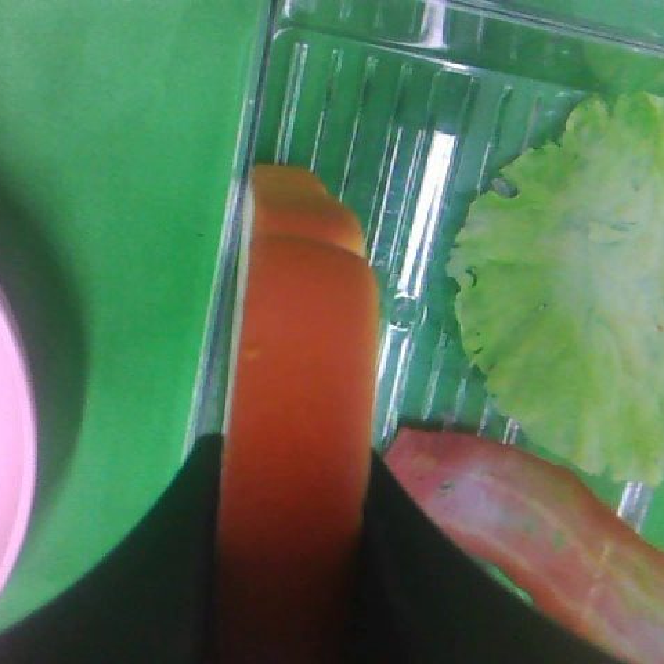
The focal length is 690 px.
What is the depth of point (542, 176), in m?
0.223
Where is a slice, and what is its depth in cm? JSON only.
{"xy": [299, 417], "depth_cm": 8.4}
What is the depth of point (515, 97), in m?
0.218
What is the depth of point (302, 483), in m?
0.084
